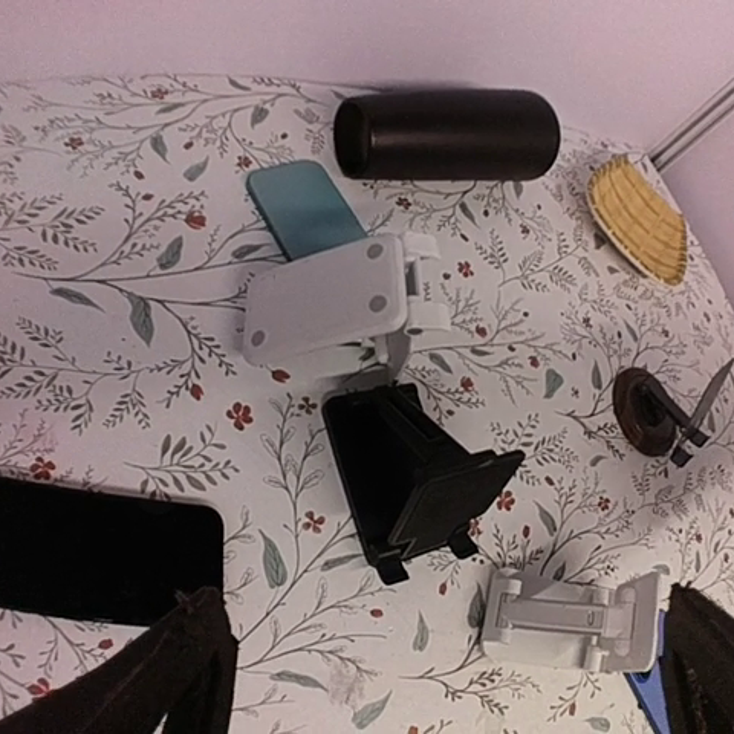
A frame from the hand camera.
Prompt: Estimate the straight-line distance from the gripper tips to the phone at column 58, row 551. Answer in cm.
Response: 24.3

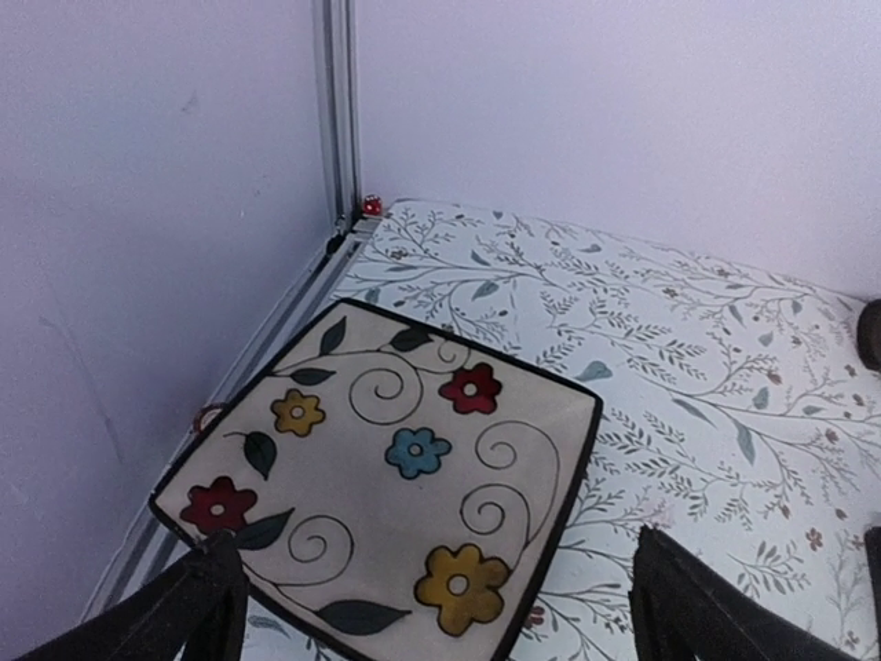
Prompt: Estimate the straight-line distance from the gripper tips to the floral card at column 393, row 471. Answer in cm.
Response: 17.4

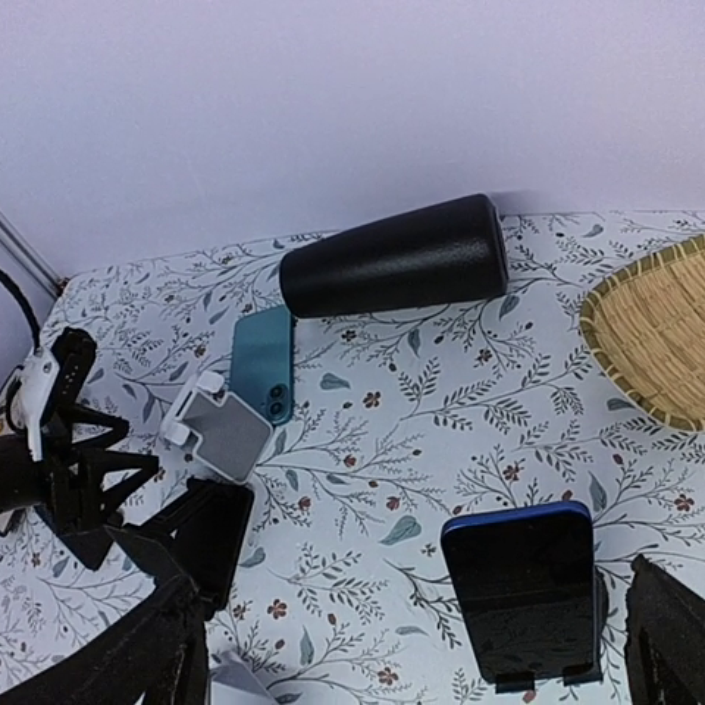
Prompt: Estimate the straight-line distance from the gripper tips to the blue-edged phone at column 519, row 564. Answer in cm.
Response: 14.4

